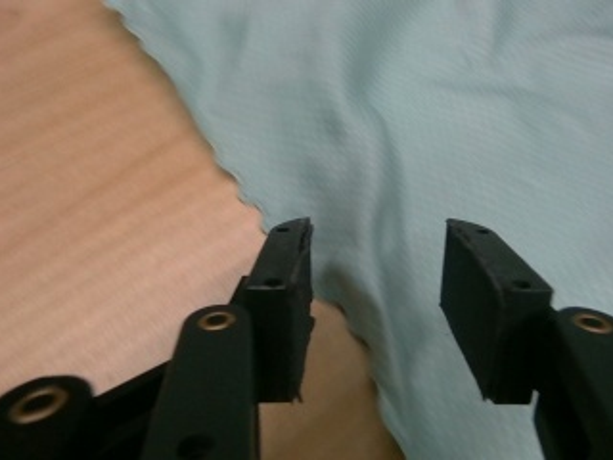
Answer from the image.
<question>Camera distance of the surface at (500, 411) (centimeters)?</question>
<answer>9</answer>
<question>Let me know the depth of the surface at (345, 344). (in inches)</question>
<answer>4</answer>
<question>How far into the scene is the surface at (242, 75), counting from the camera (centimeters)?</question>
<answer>16</answer>
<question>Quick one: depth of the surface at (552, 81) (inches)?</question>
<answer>6</answer>
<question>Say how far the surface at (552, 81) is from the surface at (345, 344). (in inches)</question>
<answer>5</answer>
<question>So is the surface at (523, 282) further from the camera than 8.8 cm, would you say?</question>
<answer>No.</answer>
